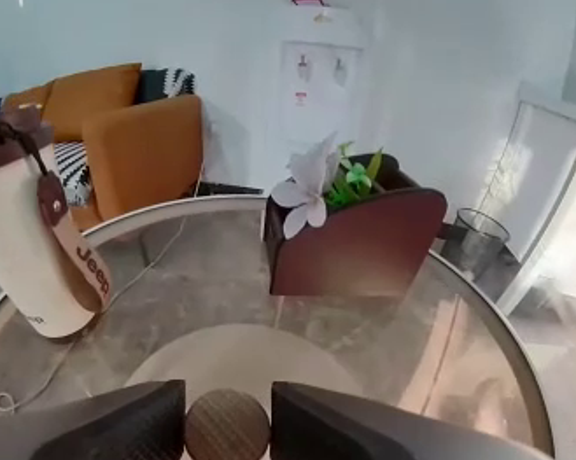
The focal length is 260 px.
Judging by eye, the spot at x=44, y=118 is 35.1 in from the camera.
The depth at the spot at x=156, y=84 is 39.9 in.
Between the spot at x=394, y=165 and the spot at x=23, y=48, the one lying at greater depth is the spot at x=23, y=48.
Looking at the spot at x=207, y=100 and the spot at x=282, y=245, what sits nearer the lens is the spot at x=282, y=245.
The estimated depth of the spot at x=410, y=112 from the camera is 42.3 in.
The segment joining the spot at x=207, y=100 and the spot at x=394, y=165 has a length of 43.4 in.
Measured in 3D, the distance from the spot at x=410, y=112 to the spot at x=282, y=245 is 44.3 in.
